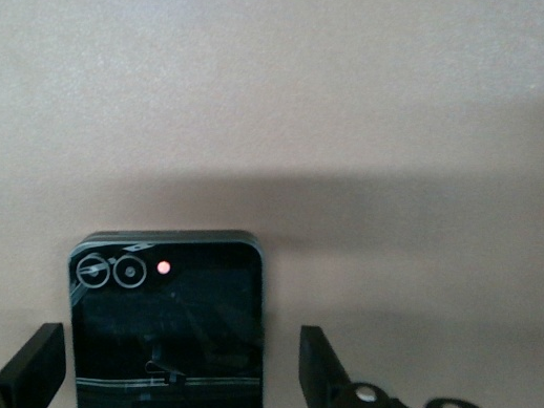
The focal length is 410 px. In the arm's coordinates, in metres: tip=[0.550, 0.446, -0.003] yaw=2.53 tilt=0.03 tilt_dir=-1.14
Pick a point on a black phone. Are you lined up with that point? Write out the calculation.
Black phone: pixel (165, 339)
Going straight down, the gripper lands at: (185, 336)
Offset right in the image ≈ -0.007 m
Offset up in the image ≈ 0.006 m
Image right, in the arm's axes = (cos(yaw), sin(yaw)) = (cos(2.53), sin(2.53)) = (-0.819, 0.574)
Image up, in the arm's axes = (-sin(yaw), cos(yaw)) = (-0.574, -0.819)
Move = offset right · image right + offset up · image up = -0.007 · (-0.819, 0.574) + 0.006 · (-0.574, -0.819) = (0.002, -0.009) m
New position = tip + move = (0.550, 0.446) + (0.002, -0.009) = (0.552, 0.437) m
Distance to move = √(0.002² + (-0.009)²) = 0.009 m
Lined up (within 0.02 m)? 0.009 < 0.02, so yes
